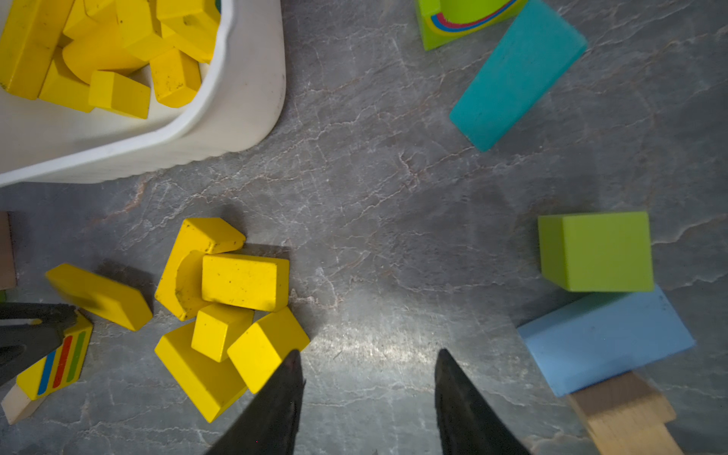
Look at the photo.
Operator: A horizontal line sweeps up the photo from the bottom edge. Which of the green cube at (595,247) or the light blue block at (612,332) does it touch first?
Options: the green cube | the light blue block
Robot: the light blue block
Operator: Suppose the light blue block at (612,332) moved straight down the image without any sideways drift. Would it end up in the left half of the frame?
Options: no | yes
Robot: no
